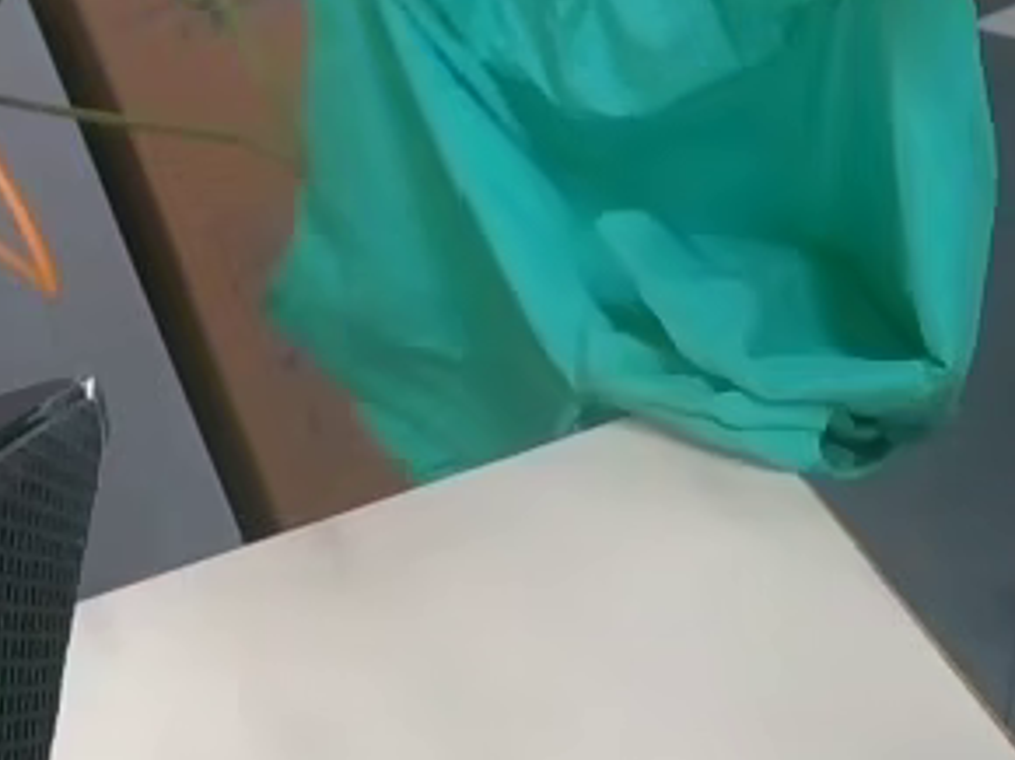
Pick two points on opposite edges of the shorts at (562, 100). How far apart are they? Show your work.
Actual size ≈ 27.7 cm
Endpoints: (306, 79), (996, 138)
Size in pixels = √((996 − 306)² + (138 − 79)²) = 693 px
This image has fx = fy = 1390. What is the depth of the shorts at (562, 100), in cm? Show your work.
Depth = focal length × actual size ÷ size in pixels = 1390 × 27.7 ÷ 693 = 55.6 cm
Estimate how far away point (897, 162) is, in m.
0.484
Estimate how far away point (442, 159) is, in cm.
55.6
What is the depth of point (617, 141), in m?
0.545
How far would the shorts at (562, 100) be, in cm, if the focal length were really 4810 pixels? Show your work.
Depth = focal length × actual size ÷ size in pixels = 4810 × 27.7 ÷ 693 = 192.3 cm
